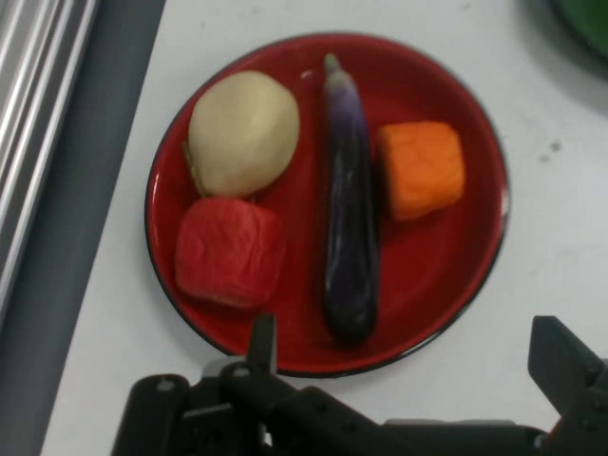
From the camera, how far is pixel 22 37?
1.509 feet

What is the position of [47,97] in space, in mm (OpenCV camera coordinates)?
(-203, -103, 459)

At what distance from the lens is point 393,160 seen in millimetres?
358

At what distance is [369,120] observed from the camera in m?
0.43

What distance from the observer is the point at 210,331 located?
371mm

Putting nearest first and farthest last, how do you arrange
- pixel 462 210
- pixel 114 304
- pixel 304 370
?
pixel 304 370 → pixel 462 210 → pixel 114 304

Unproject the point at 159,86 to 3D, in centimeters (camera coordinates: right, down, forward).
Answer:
(-11.9, -11.5, 47.4)

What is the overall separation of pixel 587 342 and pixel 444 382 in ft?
0.30

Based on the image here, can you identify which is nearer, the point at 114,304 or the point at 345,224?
the point at 345,224

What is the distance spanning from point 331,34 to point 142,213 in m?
0.20

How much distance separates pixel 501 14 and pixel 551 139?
0.354 feet

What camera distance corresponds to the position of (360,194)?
1.223 ft

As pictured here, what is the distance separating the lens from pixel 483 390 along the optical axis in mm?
363

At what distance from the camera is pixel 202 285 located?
35.3 centimetres

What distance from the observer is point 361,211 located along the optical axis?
36.9 centimetres

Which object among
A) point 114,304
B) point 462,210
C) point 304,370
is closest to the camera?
point 304,370

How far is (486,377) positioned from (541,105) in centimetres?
19.4

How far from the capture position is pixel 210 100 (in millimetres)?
388

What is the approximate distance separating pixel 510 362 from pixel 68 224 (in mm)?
339

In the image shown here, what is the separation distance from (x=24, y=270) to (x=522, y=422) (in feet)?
1.23

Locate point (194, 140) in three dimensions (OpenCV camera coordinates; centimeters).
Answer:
(-7.4, -5.9, 38.6)

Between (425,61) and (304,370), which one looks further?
(425,61)
